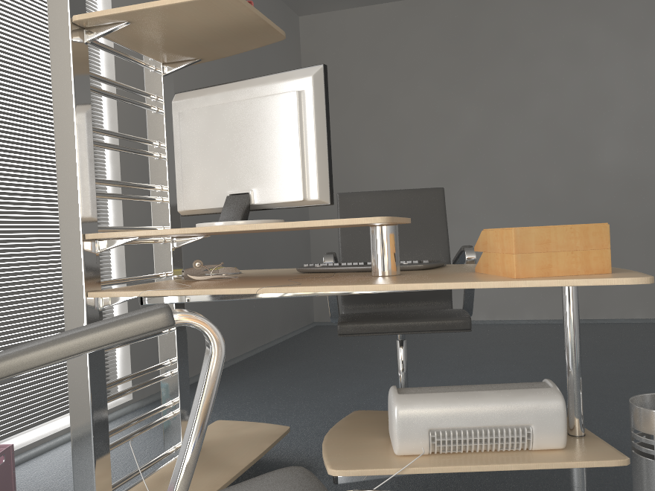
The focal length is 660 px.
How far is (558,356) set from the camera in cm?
428

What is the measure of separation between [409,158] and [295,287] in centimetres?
467

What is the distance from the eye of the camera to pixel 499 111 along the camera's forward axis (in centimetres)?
586

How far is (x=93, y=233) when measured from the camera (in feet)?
5.99

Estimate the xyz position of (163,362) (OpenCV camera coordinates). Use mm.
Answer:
(-549, 392, 2204)

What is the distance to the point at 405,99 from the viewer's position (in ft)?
20.0

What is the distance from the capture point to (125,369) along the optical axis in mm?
3451

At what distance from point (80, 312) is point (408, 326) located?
1.14 metres

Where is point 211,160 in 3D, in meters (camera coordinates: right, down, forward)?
(-0.33, -0.24, 1.88)

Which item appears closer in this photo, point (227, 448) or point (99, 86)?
point (227, 448)

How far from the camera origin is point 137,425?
10.2 feet

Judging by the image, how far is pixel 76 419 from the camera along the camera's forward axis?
1.80m

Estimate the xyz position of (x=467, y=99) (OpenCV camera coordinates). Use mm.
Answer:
(1260, -1313, 5938)

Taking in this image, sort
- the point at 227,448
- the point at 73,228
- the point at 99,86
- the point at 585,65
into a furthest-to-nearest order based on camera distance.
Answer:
1. the point at 585,65
2. the point at 99,86
3. the point at 227,448
4. the point at 73,228

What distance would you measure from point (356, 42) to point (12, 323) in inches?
174

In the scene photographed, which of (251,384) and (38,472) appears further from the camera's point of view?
(251,384)

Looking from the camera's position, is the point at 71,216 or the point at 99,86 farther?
the point at 99,86

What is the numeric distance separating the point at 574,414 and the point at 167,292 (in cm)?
113

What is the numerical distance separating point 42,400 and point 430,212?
1908 mm

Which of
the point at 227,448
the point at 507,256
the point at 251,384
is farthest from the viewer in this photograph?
the point at 251,384

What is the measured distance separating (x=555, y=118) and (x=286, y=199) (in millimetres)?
4585

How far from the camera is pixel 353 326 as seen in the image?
240 centimetres

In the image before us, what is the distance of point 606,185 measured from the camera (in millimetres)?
5630
